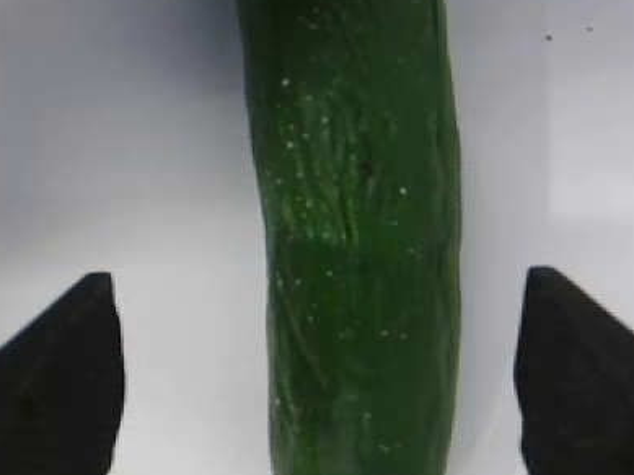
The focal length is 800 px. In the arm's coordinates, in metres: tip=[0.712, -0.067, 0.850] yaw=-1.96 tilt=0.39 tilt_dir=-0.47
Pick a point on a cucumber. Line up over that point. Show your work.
Cucumber: pixel (351, 170)
Spot straight below the gripper: (305, 279)
Error right in the picture: about 0.009 m
Error up in the picture: about 0.021 m
Picture right, in the arm's axes = (cos(yaw), sin(yaw)) = (cos(-1.96), sin(-1.96)) = (-0.379, -0.925)
Picture up, in the arm's axes = (-sin(yaw), cos(yaw)) = (0.925, -0.379)
Move = error right * picture right + error up * picture up = 0.009 * (-0.379, -0.925) + 0.021 * (0.925, -0.379) = (0.016, -0.016) m
Goal = tip + move = (0.712, -0.067) + (0.016, -0.016) = (0.728, -0.083) m
Length of the move = sqrt(0.016^2 + (-0.016)^2) = 0.023 m
Lined up to begin with (within 0.02 m)? 0.023 >= 0.02, so no
